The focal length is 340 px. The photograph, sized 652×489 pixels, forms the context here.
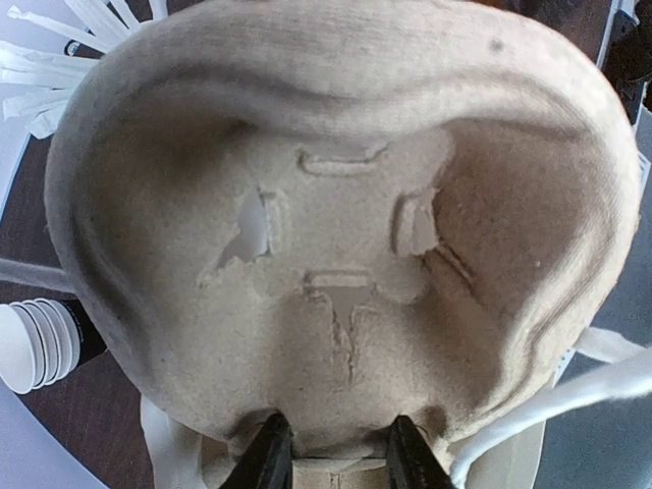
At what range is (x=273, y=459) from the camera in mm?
71

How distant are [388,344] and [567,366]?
1.184 feet

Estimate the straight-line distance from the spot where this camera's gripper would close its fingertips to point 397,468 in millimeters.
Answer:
24

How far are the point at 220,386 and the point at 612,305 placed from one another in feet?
1.422

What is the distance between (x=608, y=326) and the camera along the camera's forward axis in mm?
317

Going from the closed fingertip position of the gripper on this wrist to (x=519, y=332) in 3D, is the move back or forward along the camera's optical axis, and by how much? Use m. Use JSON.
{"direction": "back", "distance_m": 0.028}

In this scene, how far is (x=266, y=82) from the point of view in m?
0.042

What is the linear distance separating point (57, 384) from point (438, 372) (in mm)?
572

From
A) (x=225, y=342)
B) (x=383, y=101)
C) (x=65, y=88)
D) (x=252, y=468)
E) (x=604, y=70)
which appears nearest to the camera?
(x=383, y=101)

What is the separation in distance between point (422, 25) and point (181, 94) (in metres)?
0.035

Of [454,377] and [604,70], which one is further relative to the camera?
[604,70]

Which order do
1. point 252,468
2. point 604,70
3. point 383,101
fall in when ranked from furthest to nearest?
point 604,70
point 252,468
point 383,101

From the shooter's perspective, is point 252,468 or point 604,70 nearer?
point 252,468

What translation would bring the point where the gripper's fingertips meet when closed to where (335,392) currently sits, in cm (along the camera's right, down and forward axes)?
(-0.1, -1.6, -0.6)

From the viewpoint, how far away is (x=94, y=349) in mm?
307

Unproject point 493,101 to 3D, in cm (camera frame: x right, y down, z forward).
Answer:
(2.4, -2.4, 4.5)

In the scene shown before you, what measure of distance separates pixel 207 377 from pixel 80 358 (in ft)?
1.051

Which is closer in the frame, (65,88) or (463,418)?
(463,418)

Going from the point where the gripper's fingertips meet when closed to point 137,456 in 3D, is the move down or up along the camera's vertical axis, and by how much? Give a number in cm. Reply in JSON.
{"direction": "down", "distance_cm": 23.4}

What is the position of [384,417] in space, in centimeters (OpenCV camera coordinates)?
(1.4, 4.5, 8.7)

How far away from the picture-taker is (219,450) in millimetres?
92

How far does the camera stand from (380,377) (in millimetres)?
89

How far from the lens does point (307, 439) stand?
0.085m

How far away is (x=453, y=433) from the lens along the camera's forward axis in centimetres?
8.3

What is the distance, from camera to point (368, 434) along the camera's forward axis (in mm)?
86

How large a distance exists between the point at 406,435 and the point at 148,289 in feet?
0.230

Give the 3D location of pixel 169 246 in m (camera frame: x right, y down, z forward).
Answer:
(-0.034, -0.002, 0.065)
